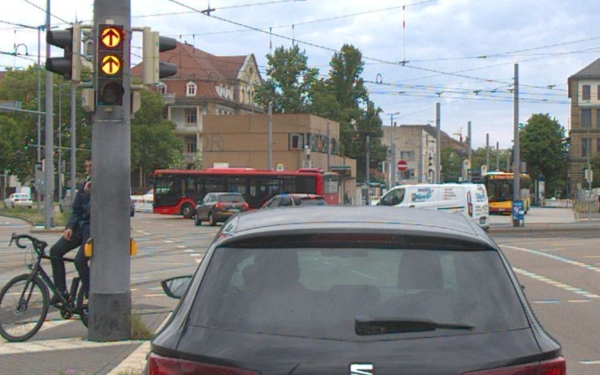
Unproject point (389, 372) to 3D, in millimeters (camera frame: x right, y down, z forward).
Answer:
(304, 596, 4145)

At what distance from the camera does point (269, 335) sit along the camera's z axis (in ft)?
14.2

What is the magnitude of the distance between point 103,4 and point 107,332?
128 inches

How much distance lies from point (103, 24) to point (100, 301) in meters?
2.75

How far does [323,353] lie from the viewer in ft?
13.4

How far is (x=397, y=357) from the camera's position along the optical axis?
13.8 feet

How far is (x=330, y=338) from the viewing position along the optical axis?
4.21 m

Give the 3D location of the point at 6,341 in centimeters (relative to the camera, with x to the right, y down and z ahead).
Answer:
(-308, 155, 1310)

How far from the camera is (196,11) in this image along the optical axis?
1077 inches

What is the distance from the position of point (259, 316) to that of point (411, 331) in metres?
0.54

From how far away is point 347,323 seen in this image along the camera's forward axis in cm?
423

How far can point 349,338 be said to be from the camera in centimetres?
422

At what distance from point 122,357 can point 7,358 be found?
3.47 feet

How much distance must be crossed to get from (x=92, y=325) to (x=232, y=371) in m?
8.99

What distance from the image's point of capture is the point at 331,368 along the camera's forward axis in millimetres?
4173

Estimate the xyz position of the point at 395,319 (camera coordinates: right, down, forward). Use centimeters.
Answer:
(33, 44, 427)

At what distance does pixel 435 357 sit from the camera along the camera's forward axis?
4.20 m
